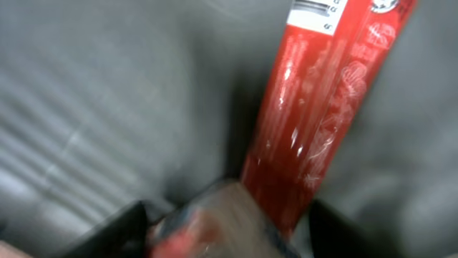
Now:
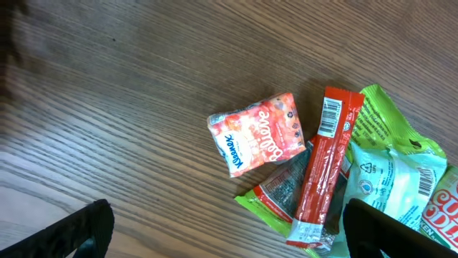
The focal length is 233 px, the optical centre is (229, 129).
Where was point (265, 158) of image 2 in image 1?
out of view
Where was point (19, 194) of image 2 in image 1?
out of view
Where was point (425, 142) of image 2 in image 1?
out of view
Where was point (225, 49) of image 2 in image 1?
out of view
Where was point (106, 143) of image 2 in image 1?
out of view
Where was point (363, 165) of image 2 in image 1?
out of view
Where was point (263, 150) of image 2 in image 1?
out of view
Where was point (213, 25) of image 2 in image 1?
out of view
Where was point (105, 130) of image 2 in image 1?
out of view
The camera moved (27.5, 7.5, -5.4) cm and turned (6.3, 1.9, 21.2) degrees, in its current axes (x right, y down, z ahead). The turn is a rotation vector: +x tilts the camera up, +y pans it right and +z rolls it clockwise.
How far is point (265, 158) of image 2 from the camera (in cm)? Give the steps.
Match in image 1: out of view, so can't triangulate
Depth: about 18.9 cm
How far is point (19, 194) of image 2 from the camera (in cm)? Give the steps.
Match in image 1: out of view, so can't triangulate
Depth: about 22.7 cm
